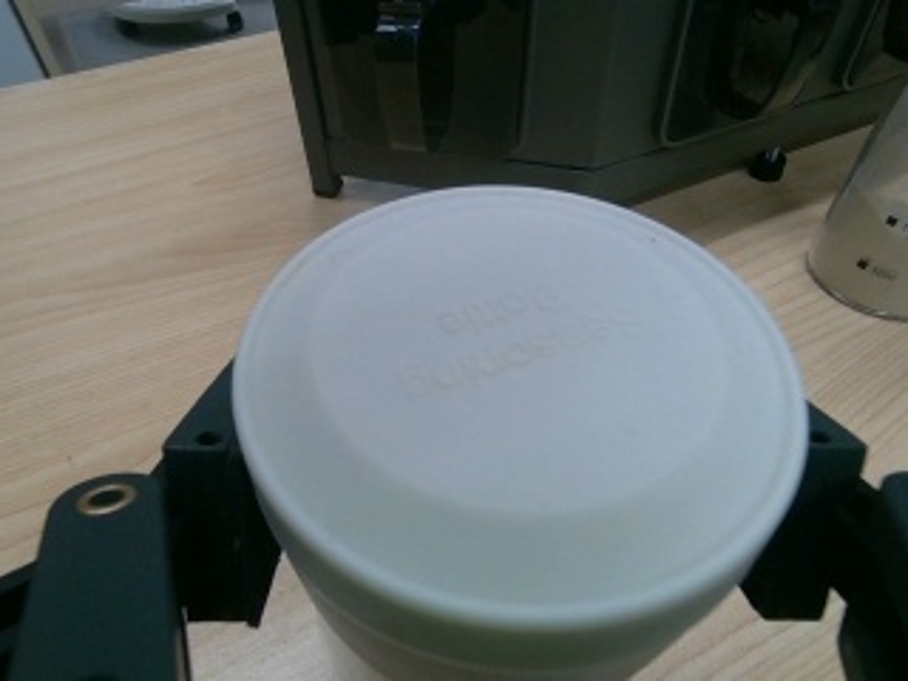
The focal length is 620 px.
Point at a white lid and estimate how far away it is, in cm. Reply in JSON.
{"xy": [520, 415], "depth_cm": 6.6}
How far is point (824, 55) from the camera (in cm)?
32.1
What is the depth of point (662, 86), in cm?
28.0
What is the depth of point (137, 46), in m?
1.75
